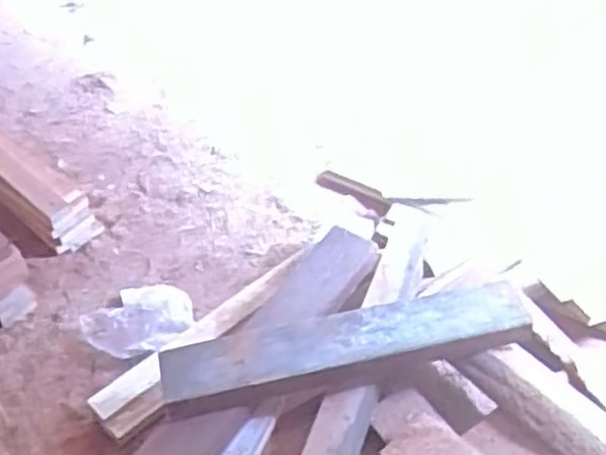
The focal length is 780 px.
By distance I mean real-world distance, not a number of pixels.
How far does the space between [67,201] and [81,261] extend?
0.462 ft

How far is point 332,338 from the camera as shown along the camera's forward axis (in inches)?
50.86

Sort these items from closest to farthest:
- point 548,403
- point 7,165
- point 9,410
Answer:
1. point 548,403
2. point 9,410
3. point 7,165

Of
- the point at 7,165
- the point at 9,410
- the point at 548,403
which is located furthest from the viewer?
the point at 7,165

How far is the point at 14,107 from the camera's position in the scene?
196.4 cm

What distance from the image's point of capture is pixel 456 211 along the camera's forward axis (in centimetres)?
154.1

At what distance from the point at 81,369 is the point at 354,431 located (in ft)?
1.79

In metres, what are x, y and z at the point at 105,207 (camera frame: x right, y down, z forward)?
(-0.443, -0.044, 1.741)

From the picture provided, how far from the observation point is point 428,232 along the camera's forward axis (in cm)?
147.7

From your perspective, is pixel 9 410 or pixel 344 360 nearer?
pixel 344 360

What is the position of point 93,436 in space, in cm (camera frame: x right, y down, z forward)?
(-37.5, 37.4, 139.5)

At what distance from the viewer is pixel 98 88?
1908mm

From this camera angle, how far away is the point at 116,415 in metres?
1.36

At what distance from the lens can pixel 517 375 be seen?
1268 mm

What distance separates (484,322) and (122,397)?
64.3 cm

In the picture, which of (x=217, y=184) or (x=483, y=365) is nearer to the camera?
(x=483, y=365)

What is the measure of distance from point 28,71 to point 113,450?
3.402 ft

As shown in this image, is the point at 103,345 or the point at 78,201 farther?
the point at 78,201

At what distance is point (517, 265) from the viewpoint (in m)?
1.49

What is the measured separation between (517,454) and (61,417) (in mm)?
806

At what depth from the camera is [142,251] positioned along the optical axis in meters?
1.67

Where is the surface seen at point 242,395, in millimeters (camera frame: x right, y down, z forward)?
(-101, 278, 1286)

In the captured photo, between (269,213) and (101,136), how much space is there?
513 mm
